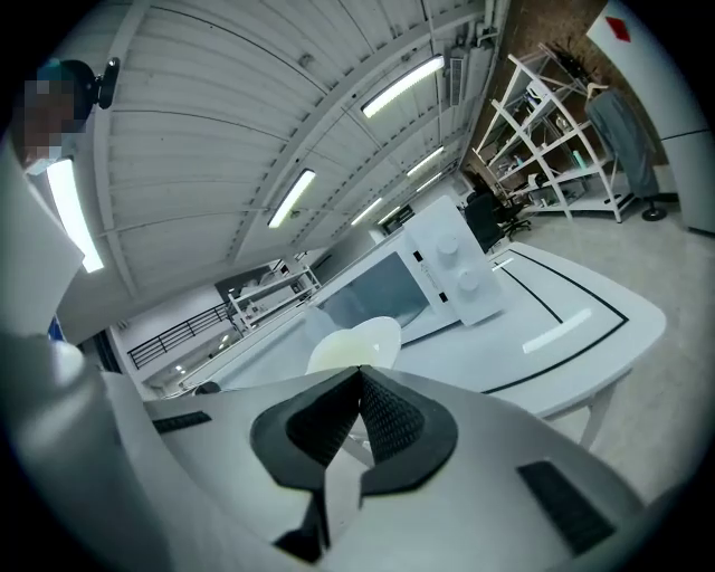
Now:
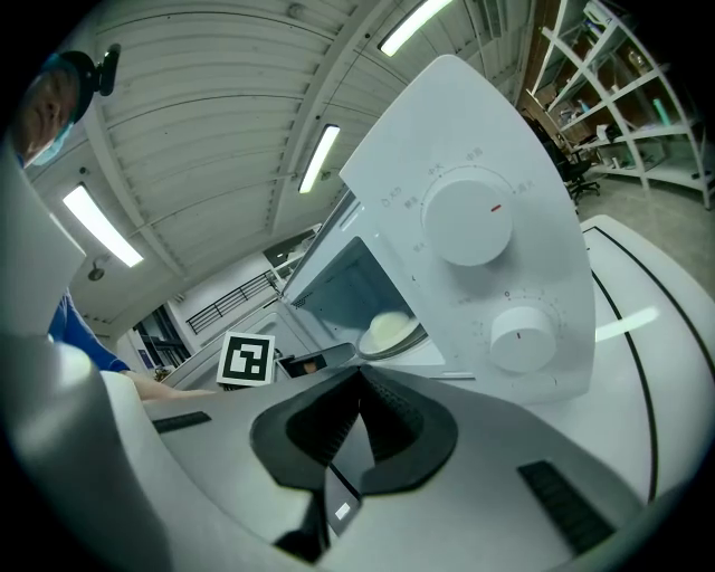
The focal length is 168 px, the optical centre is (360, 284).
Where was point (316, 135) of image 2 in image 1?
[294, 176]
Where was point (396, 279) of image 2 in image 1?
[412, 272]
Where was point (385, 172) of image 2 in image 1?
[422, 228]
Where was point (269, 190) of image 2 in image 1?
[239, 221]
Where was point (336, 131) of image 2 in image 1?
[312, 176]
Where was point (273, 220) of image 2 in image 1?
[236, 251]
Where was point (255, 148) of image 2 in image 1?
[236, 177]
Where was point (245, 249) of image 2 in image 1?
[203, 277]
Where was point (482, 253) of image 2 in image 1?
[452, 251]
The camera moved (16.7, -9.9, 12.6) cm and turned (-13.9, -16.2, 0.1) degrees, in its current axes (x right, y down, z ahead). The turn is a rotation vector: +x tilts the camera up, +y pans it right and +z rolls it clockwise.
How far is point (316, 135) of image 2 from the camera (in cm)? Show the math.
Match in image 1: (294, 176)
Lens distortion: too large to triangulate
Estimated depth ~ 187.8 cm
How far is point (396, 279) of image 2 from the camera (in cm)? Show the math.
Match in image 1: (412, 272)
Lens distortion: small
Corrected for the turn = (412, 272) rotated by (13.9, 16.2, -0.1) degrees = (476, 224)
Disparity in x = 476 - 396 = 80 px
Pixels from centre = 476 - 360 = 116 px
Depth = (focal length * move right - pixels from centre * move ahead) / disparity = (168 * 16.7 - 116 * 12.6) / 80 = (2805.6 - 1461.6) / 80 = 1344 / 80 = 16.8 cm
